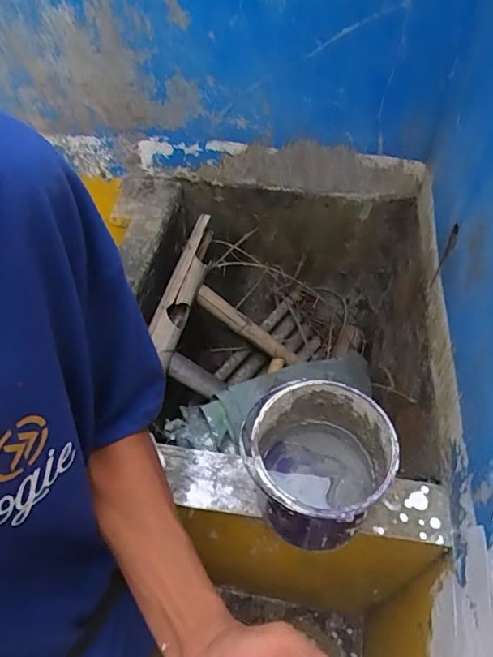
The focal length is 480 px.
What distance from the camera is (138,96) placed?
1160mm

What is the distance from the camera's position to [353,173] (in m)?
1.25

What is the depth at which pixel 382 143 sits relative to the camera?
1.18 metres

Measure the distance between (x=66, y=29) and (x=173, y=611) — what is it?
1.17 metres

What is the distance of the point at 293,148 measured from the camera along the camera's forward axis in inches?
47.72

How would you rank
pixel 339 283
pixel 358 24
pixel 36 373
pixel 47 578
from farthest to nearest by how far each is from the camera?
1. pixel 339 283
2. pixel 358 24
3. pixel 47 578
4. pixel 36 373

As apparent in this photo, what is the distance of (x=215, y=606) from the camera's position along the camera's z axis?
361 mm

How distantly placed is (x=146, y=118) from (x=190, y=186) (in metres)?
0.21

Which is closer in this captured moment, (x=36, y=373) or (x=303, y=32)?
(x=36, y=373)

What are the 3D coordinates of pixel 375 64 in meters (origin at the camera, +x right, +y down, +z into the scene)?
(0.283, -0.581, 1.058)

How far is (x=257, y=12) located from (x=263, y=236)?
57.8 centimetres

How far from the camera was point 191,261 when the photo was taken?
4.077ft

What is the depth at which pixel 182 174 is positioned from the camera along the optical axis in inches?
52.08

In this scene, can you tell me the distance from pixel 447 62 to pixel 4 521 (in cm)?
121.2

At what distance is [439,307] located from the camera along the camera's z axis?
948mm

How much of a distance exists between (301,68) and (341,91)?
108 mm

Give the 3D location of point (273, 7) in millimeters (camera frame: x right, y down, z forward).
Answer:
(56, -657, 986)

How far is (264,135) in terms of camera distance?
119.4 cm

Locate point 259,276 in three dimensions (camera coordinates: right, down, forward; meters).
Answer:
(0.041, -0.161, 1.478)

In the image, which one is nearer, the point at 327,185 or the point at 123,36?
the point at 123,36

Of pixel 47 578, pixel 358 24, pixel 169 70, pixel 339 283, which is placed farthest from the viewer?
pixel 339 283

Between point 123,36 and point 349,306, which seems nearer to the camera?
point 123,36

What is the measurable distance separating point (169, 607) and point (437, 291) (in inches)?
31.43
